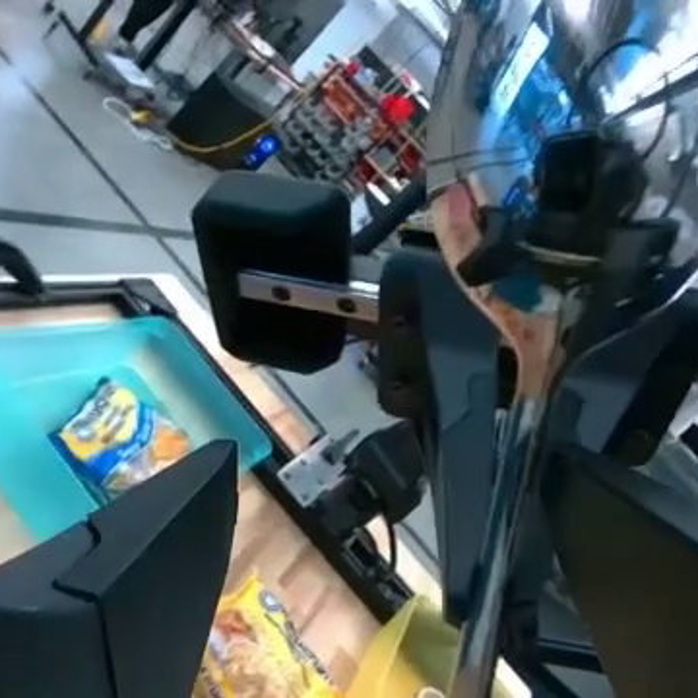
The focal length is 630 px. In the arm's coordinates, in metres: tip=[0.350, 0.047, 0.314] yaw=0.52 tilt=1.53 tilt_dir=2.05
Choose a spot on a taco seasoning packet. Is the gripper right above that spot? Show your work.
Taco seasoning packet: pixel (262, 666)
Going straight down, the gripper lands at: (397, 464)
Gap right in the image ~ 0.181 m, after correcting for the viewing angle (in raw pixels, the point is left of the landing spot)
Gap up in the image ~ 0.241 m, after correcting for the viewing angle (in raw pixels, the point is below the landing spot)
Image right, in the arm's axes = (cos(yaw), sin(yaw)) = (cos(0.52), sin(0.52)) = (0.868, 0.497)
Image up, in the arm's axes = (-sin(yaw), cos(yaw)) = (-0.497, 0.868)
Move = gap right * image right + gap up * image up = 0.181 * (0.868, 0.497) + 0.241 * (-0.497, 0.868) = (0.037, 0.299) m
Goal = tip + move = (0.350, 0.047) + (0.037, 0.299) = (0.387, 0.346) m
Distance to move = sqrt(0.037**2 + 0.299**2) = 0.301 m
Lined up (within 0.02 m)? 0.301 >= 0.02, so no
